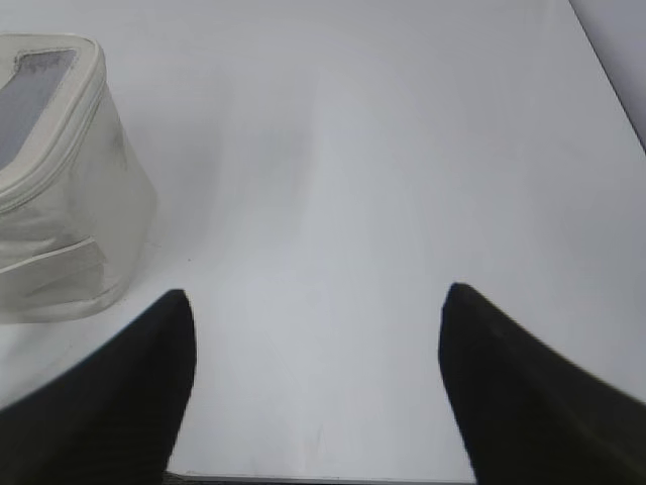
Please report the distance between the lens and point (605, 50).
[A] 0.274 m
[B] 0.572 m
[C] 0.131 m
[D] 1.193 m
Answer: [B] 0.572 m
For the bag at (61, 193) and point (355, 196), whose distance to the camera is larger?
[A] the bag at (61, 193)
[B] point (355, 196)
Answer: [B] point (355, 196)
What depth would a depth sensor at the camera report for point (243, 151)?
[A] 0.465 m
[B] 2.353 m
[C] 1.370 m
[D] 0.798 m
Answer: [A] 0.465 m
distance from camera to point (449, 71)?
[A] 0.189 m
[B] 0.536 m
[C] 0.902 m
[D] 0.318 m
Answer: [B] 0.536 m
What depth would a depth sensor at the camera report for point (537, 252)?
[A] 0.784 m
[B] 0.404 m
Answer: [B] 0.404 m
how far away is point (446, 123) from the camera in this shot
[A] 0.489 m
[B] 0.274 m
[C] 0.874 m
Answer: [A] 0.489 m
